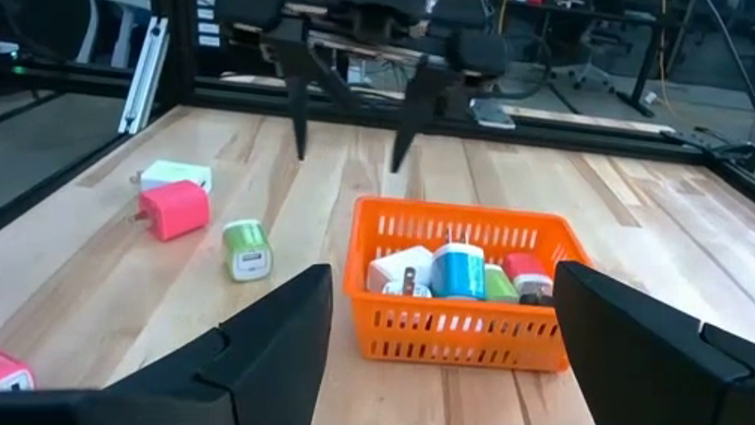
If the red block-shaped adapter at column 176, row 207 were picked up and set down at the orange basket at column 436, row 331, which way would it have moved across the image: left or right? Answer: right
Vertical direction only, in the image: which way is the orange basket at column 436, row 331 from the red block-shaped adapter, up or down? Answer: down
